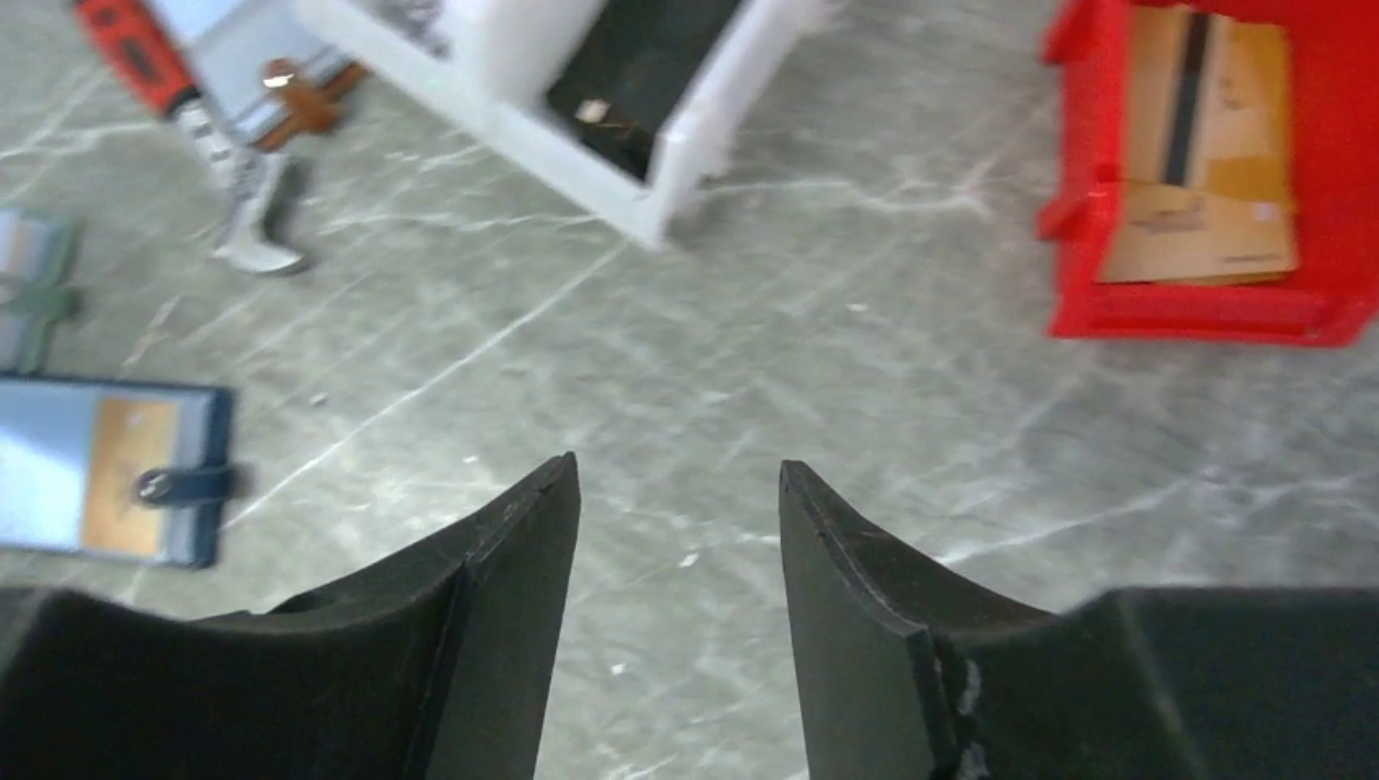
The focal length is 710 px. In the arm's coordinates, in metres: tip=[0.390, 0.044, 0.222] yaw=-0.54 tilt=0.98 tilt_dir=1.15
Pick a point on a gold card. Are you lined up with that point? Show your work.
Gold card: pixel (135, 423)
Spot straight below the gripper: (762, 463)
Error right in the image ≈ -0.354 m
Error up in the image ≈ 0.021 m
Image right, in the arm's axes = (cos(yaw), sin(yaw)) = (cos(-0.54), sin(-0.54)) = (0.858, -0.514)
Image up, in the arm's axes = (-sin(yaw), cos(yaw)) = (0.514, 0.858)
Move = error right * image right + error up * image up = -0.354 * (0.858, -0.514) + 0.021 * (0.514, 0.858) = (-0.293, 0.200) m
Target = tip + move = (0.390, 0.044) + (-0.293, 0.200) = (0.097, 0.244) m
Distance to move = sqrt((-0.293)^2 + 0.200^2) = 0.355 m
Lined up (within 0.02 m)? 0.355 >= 0.02, so no
